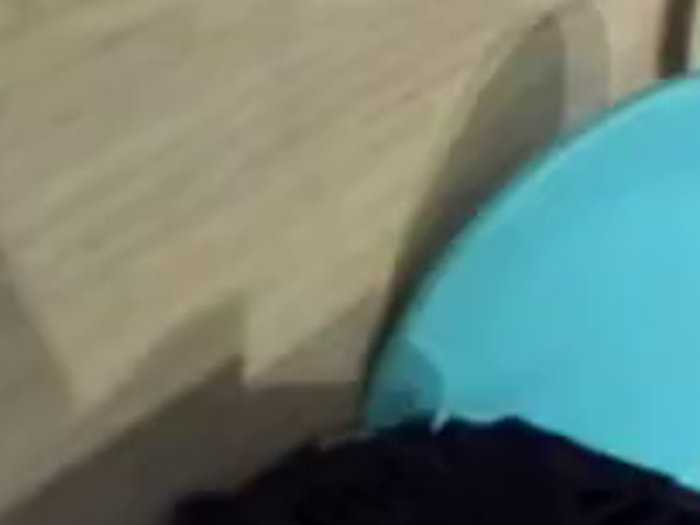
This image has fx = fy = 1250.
depth check: pixel (591, 351) vs pixel (355, 128), which is farther
Pixel (591, 351)
From where this photo was taken, how far away is pixel (581, 310)?
Roughly 21.1 cm
distance camera pixel (217, 162)
Roughly 13.6 cm
How far does pixel (313, 279) lie from the point of view of this shot?
Roughly 16.9 cm
I want to know how far pixel (289, 224) is from the camera.
Roughly 15.7 cm
Checking: how far is pixel (228, 132) from my camera right now?
Roughly 13.6 cm
If you measured straight from pixel (289, 224) to pixel (581, 310) with a ruler, what would you get?
Roughly 7.1 cm
